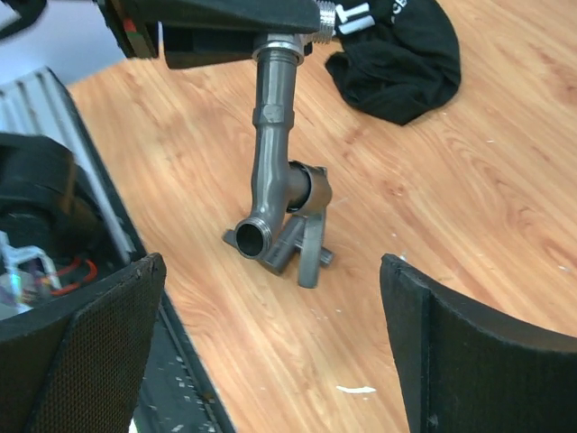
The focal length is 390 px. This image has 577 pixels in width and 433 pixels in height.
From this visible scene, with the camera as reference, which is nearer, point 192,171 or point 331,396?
point 331,396

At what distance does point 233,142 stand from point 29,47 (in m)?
0.344

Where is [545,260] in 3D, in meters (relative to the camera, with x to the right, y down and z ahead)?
(0.262, 0.044, 0.392)

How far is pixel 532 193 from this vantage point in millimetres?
426

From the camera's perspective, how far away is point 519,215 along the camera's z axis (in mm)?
417

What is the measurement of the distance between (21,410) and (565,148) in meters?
0.544

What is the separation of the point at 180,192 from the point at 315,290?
20.0cm

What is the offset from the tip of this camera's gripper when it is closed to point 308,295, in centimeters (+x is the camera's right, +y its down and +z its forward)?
(2.7, 6.2, 24.7)

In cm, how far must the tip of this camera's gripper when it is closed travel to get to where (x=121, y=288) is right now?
5.7

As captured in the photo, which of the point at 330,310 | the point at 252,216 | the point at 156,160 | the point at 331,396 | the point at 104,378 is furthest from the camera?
the point at 156,160

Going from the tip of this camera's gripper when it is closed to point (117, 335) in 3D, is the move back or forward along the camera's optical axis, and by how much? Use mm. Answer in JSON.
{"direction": "back", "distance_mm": 41}

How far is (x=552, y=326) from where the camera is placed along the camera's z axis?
0.363 metres

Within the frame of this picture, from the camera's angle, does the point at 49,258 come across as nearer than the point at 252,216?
No

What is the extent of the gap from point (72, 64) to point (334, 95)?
41.6 cm

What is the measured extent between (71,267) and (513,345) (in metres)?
0.450

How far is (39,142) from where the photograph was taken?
13.34 inches

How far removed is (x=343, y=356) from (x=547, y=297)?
20.8 cm

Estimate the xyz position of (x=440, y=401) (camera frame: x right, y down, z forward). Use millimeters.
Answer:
(36, 44, 91)

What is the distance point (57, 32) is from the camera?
0.556 metres

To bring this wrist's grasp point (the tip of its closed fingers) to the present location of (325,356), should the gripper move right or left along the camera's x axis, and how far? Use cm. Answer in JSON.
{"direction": "right", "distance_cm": 4.2}

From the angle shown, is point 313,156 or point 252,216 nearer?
point 252,216

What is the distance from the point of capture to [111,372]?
4.12 inches

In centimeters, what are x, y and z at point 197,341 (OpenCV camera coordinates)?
(-9.0, 12.4, 38.5)

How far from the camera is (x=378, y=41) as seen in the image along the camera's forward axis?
51.0cm

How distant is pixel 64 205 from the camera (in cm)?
34.2

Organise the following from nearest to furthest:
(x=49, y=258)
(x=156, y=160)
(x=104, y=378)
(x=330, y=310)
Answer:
(x=104, y=378)
(x=330, y=310)
(x=49, y=258)
(x=156, y=160)

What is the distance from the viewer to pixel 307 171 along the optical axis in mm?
212
